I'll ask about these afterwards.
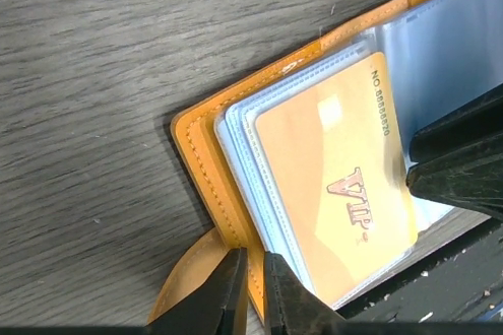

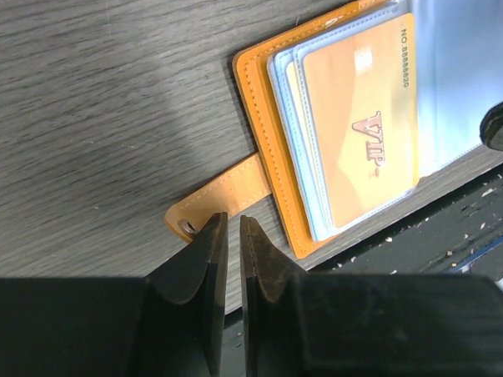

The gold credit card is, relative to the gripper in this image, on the right.
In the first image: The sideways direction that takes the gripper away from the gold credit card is left.
